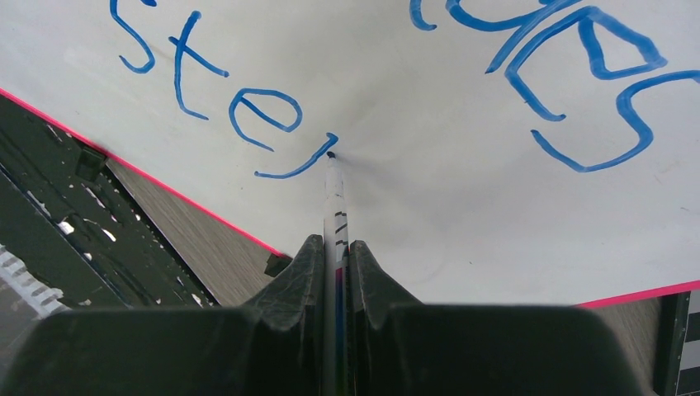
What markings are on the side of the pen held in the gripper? Short dark stripes
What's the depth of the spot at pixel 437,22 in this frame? Approx. 119 mm
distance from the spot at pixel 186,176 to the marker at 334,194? Approx. 137 mm
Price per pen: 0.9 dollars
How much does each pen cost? 0.9 dollars
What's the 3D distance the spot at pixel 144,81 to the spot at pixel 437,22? Approx. 155 mm
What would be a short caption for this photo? Robot gripper writing on a board
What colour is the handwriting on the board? The handwriting is blue.
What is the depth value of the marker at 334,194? Approx. 159 mm
